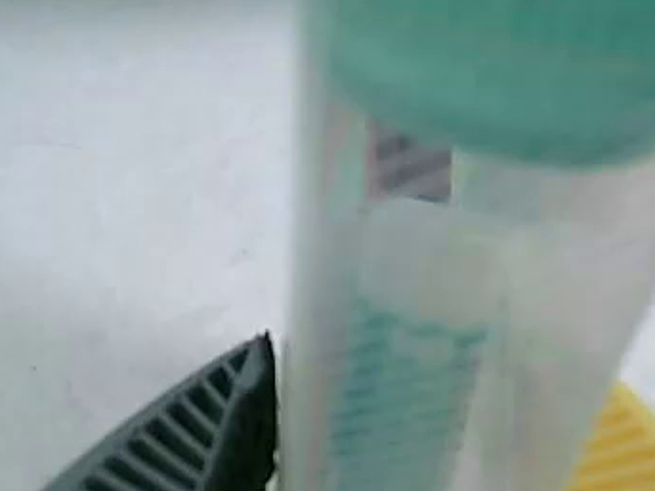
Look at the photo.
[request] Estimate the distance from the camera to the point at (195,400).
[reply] 112 mm.
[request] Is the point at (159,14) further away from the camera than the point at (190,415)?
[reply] Yep.
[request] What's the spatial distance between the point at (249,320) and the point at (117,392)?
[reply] 51 mm.
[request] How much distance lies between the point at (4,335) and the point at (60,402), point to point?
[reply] 37 mm.
